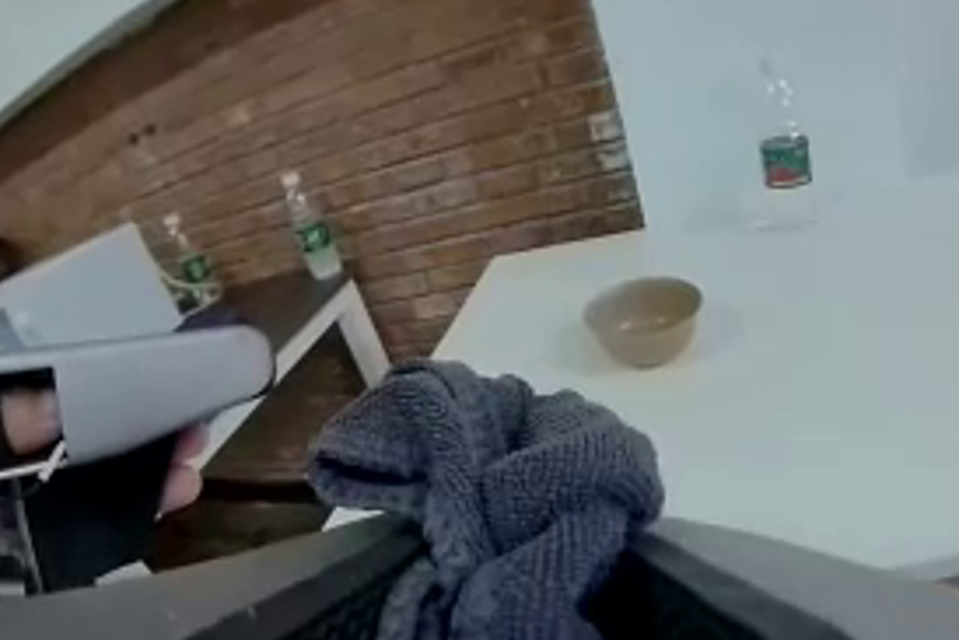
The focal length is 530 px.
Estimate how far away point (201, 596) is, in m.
0.06
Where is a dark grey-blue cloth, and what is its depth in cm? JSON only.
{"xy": [530, 491], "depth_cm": 8.7}
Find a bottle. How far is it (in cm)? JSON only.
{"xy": [313, 236], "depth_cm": 100.4}
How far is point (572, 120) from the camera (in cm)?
88.7
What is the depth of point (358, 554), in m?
0.08
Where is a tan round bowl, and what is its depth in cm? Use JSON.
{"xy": [649, 316], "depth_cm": 50.3}
